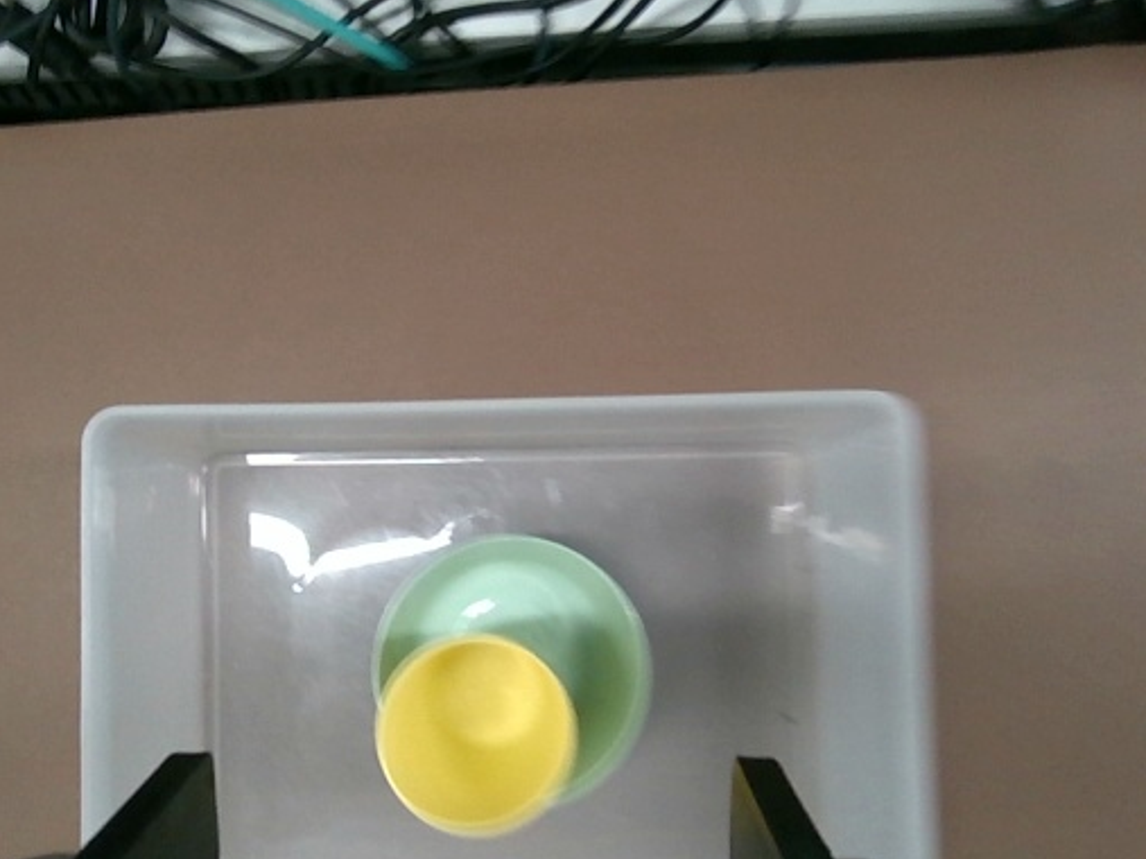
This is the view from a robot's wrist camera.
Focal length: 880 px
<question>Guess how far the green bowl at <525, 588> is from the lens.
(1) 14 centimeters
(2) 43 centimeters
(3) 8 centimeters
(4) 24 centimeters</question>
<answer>2</answer>
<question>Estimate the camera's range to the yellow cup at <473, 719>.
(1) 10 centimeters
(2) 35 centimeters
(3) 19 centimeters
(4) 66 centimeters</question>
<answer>2</answer>
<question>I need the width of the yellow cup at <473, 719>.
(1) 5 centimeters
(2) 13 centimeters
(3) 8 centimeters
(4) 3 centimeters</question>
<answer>3</answer>
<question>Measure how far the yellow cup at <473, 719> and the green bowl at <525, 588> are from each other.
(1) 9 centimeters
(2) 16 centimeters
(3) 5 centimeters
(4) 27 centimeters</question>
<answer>1</answer>
